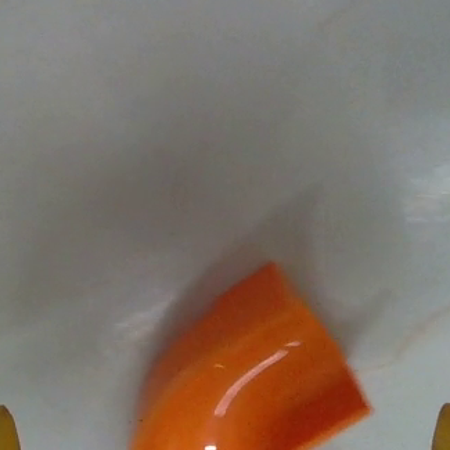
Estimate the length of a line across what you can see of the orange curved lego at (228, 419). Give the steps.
Actual size ≈ 3.7 cm
Opposite edges: (143, 390), (311, 447)
Size in pixels = √((311 − 143)² + (447 − 390)²) = 177 px
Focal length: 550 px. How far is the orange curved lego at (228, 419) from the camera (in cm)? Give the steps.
Depth = focal length × actual size ÷ size in pixels = 550 × 3.7 ÷ 177 = 11.5 cm
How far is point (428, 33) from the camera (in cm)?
10.1
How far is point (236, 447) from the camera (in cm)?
11.2
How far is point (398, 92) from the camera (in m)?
0.105
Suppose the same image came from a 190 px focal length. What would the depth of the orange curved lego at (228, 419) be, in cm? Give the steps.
Depth = focal length × actual size ÷ size in pixels = 190 × 3.7 ÷ 177 = 4.0 cm
